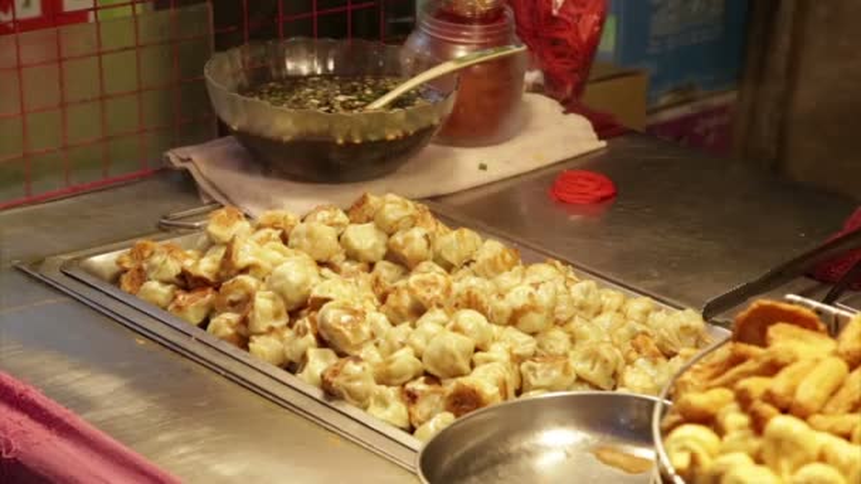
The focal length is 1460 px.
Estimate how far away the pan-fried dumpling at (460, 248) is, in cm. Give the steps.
Edge pixels: (431, 243), (482, 243)
True span ~ 5.8 cm
Apparent span = 482 - 431 = 51 px
Distance = focal length * true span / apparent span = 1460 * 5.8 / 51 = 166.0 cm
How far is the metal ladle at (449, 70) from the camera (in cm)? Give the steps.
Edge pixels: (364, 108), (524, 45)
True span ~ 22.8 cm
Apparent span = sqrt((524 - 364)**2 + (108 - 45)**2) = 172 px
Distance = focal length * true span / apparent span = 1460 * 22.8 / 172 = 193.5 cm
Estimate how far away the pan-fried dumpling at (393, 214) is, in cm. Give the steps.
Edge pixels: (378, 208), (414, 223)
True span ~ 4.5 cm
Apparent span = sqrt((414 - 378)**2 + (223 - 208)**2) = 39 px
Distance = focal length * true span / apparent span = 1460 * 4.5 / 39 = 168.5 cm
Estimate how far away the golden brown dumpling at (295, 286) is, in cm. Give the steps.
Edge pixels: (277, 294), (314, 261)
True span ~ 5.2 cm
Apparent span = sqrt((314 - 277)**2 + (294 - 261)**2) = 50 px
Distance = focal length * true span / apparent span = 1460 * 5.2 / 50 = 151.8 cm
